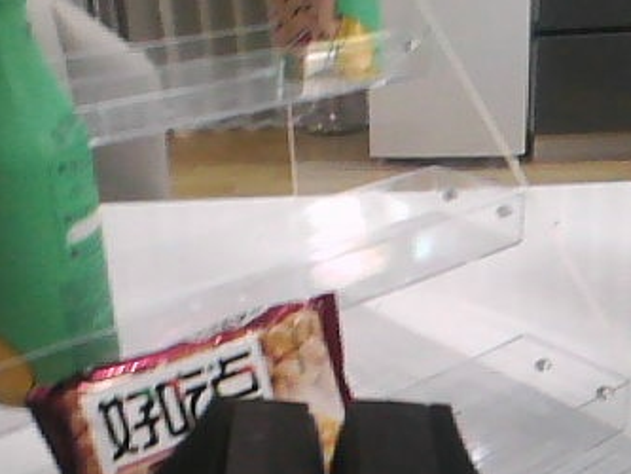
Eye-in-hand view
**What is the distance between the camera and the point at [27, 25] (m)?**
0.358

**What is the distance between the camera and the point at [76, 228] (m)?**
0.376

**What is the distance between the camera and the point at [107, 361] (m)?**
0.393

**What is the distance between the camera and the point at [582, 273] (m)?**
0.743

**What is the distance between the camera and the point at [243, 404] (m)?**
0.111

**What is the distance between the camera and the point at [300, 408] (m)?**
0.113

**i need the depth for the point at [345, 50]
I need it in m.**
0.519

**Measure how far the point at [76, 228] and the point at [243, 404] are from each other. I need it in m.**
0.279

